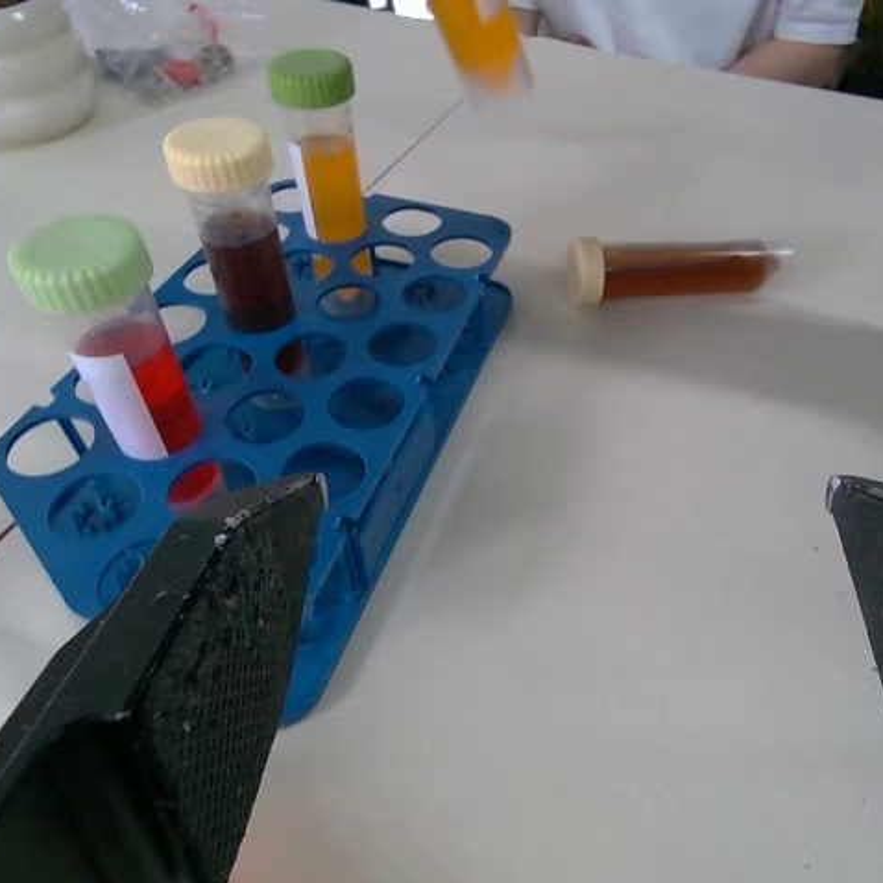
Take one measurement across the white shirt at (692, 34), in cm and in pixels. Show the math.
True size ≈ 32.3 cm
Edges: (553, 34), (856, 34)
Apparent size = 856 − 553 = 303 px
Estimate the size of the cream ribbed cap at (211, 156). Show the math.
True size ≈ 3.4 cm
Edges: (165, 156), (272, 156)
Apparent size = 272 − 165 = 107 px
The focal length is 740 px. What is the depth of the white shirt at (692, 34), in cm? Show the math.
Depth = focal length × true size ÷ apparent size = 740 × 32.3 ÷ 303 = 78.9 cm
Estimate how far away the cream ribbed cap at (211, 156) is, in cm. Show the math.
Depth = focal length × true size ÷ apparent size = 740 × 3.4 ÷ 107 = 23.5 cm
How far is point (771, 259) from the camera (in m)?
0.378
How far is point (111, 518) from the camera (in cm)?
24.0
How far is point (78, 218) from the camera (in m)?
0.211
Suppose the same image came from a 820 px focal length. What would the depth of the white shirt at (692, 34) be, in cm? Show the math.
Depth = focal length × true size ÷ apparent size = 820 × 32.3 ÷ 303 = 87.4 cm
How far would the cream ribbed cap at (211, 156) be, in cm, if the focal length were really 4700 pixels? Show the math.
Depth = focal length × true size ÷ apparent size = 4700 × 3.4 ÷ 107 = 149.3 cm
